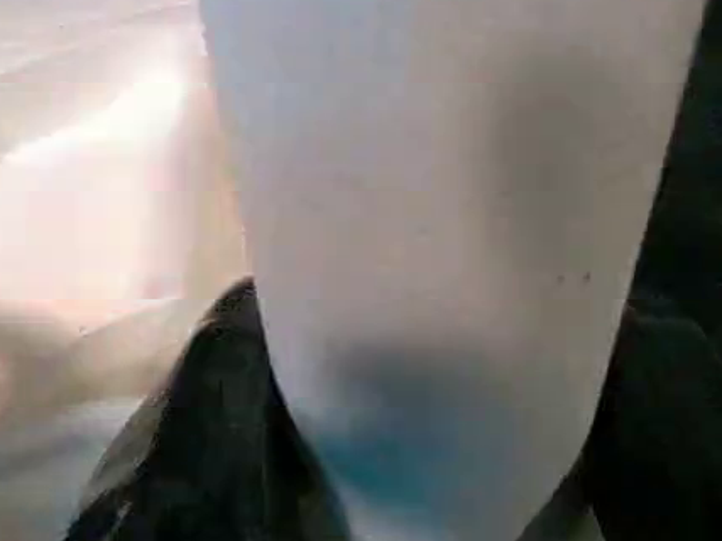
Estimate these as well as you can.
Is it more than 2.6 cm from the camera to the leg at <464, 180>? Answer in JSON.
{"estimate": true}
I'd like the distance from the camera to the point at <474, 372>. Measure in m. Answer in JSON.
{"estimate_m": 0.062}
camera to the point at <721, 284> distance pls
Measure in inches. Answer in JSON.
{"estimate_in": 8.7}
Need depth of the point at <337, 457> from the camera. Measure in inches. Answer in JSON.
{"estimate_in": 2.9}
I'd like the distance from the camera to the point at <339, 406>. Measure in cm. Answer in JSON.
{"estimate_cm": 6.8}
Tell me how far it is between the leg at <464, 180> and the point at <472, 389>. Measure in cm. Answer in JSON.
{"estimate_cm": 2.3}
